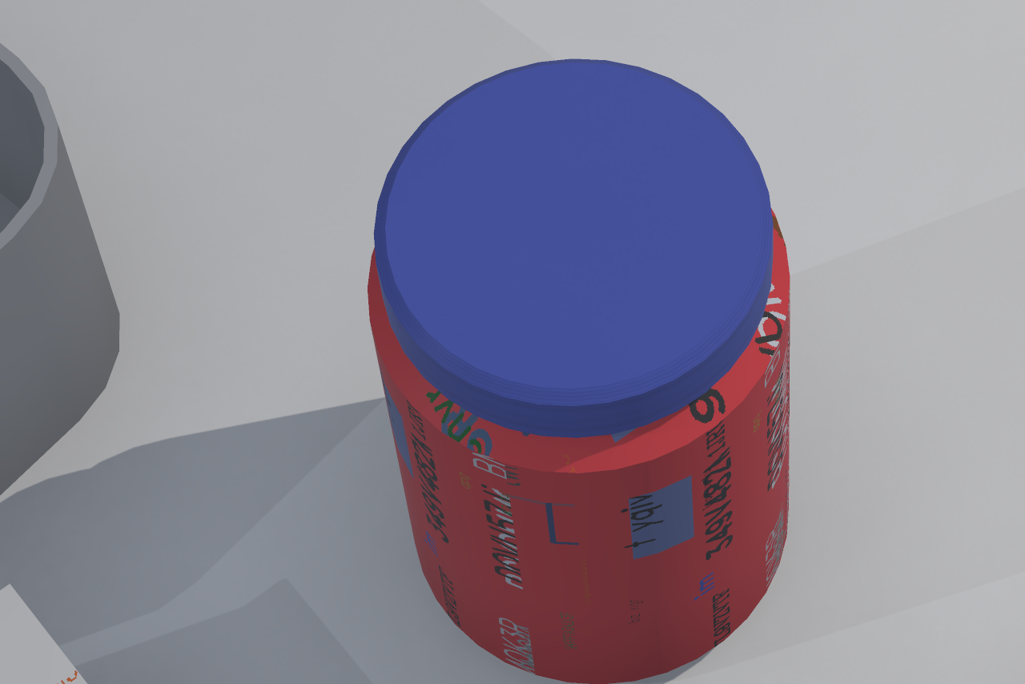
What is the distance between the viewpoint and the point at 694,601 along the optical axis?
2.130 ft

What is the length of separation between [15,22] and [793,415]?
17.8 centimetres

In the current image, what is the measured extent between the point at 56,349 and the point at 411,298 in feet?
0.386

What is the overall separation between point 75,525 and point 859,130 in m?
0.169

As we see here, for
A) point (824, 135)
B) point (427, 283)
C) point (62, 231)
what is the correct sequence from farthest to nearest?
point (824, 135) → point (62, 231) → point (427, 283)

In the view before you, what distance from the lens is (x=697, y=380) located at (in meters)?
0.586

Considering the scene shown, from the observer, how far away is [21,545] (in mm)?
697

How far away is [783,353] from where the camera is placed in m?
0.612

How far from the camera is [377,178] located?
28.71 inches

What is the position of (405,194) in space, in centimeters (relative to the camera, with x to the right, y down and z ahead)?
(-1.7, -2.3, 59.7)

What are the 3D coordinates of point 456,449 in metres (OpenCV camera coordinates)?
(-0.009, 0.017, 0.601)

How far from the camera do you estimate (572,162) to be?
0.598 metres

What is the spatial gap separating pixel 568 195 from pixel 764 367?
4.2cm

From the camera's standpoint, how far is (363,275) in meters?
0.719

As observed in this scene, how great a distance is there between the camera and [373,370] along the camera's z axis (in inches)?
27.93

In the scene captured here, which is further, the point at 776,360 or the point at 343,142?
the point at 343,142

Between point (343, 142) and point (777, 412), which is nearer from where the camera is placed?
point (777, 412)

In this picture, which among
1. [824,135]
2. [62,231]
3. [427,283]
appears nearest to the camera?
[427,283]

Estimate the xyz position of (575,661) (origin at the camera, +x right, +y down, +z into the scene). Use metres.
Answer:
(0.011, 0.056, 0.662)

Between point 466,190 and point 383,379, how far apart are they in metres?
0.038

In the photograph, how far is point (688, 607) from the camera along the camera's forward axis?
0.650 metres

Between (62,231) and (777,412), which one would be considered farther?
(62,231)

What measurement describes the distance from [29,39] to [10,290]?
10.6cm
